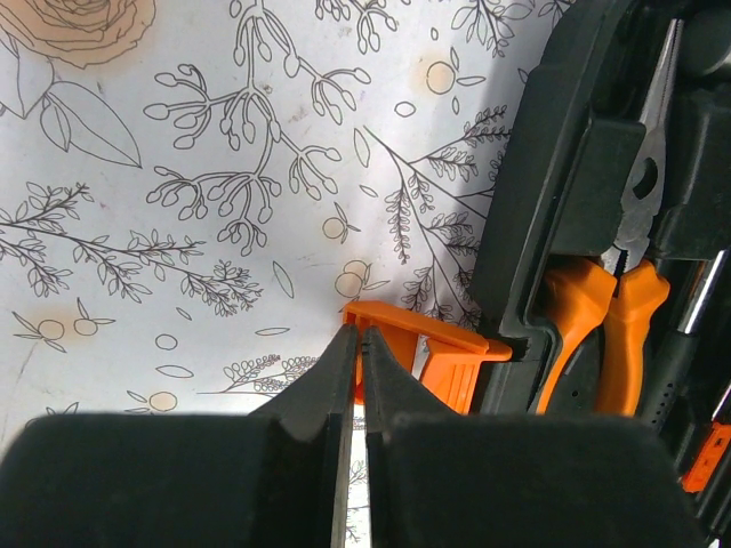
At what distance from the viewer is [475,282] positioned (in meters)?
0.144

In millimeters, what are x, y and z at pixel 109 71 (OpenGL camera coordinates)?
(-64, 52, -109)

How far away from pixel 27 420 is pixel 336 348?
0.103 meters

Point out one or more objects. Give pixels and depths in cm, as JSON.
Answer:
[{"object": "orange latch", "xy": [440, 354], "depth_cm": 12.4}, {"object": "screwdriver", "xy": [699, 308], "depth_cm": 15.0}, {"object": "pliers", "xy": [623, 297], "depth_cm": 14.3}]

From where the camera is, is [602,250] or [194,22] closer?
[194,22]

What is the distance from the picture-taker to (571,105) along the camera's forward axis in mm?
110

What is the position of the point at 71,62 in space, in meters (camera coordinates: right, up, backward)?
(-0.072, 0.053, -0.107)

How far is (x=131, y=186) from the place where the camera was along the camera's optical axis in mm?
120

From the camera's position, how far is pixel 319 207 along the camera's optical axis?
5.34 inches

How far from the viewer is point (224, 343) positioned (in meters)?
0.145

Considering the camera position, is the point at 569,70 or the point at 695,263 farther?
the point at 695,263

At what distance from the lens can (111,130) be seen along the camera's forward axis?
0.114 meters

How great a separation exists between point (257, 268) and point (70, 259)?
51 mm

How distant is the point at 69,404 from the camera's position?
5.47 inches

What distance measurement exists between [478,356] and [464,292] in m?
0.039

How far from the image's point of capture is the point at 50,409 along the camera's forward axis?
13.8 centimetres

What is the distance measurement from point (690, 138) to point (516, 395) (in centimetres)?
9.0

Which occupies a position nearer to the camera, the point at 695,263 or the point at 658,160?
the point at 658,160
